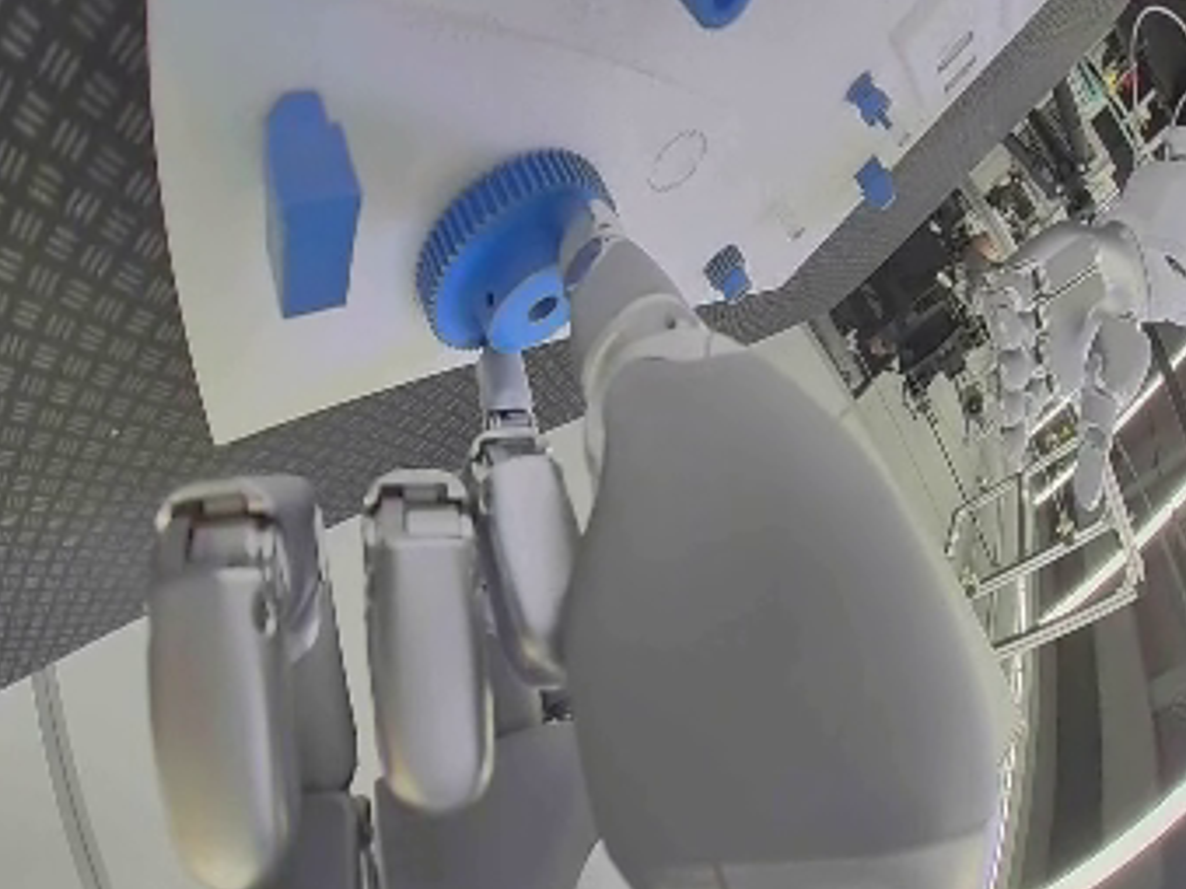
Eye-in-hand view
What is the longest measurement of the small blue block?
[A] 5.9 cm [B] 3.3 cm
B
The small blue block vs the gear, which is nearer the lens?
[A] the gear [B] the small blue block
B
